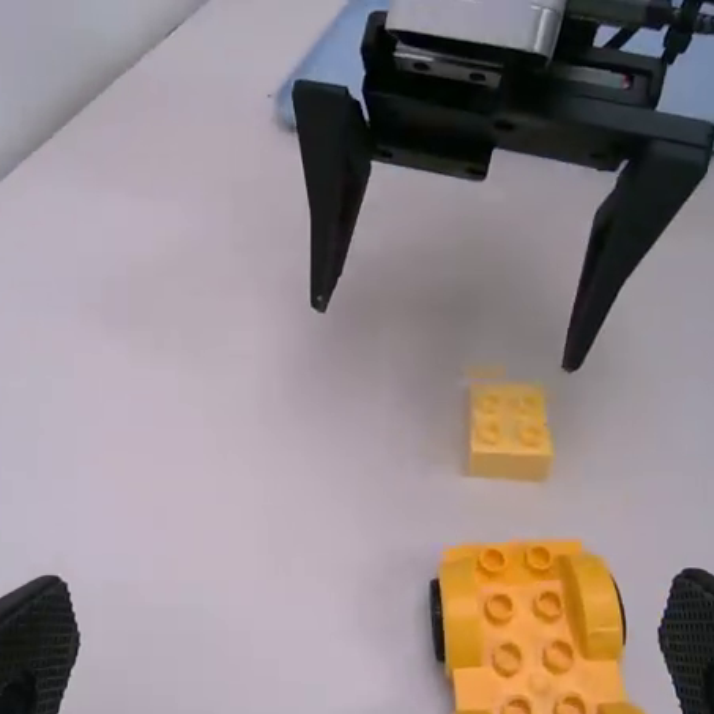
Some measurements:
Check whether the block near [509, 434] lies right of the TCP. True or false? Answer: true
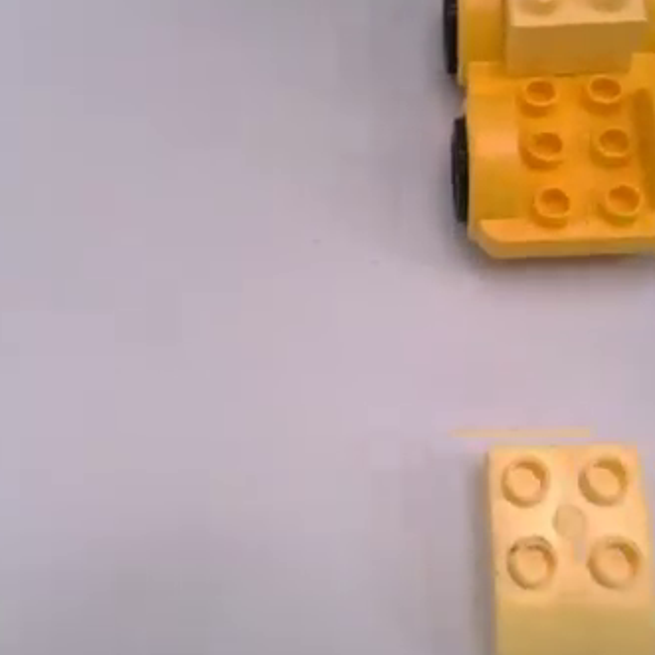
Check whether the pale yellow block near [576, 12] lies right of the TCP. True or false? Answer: true
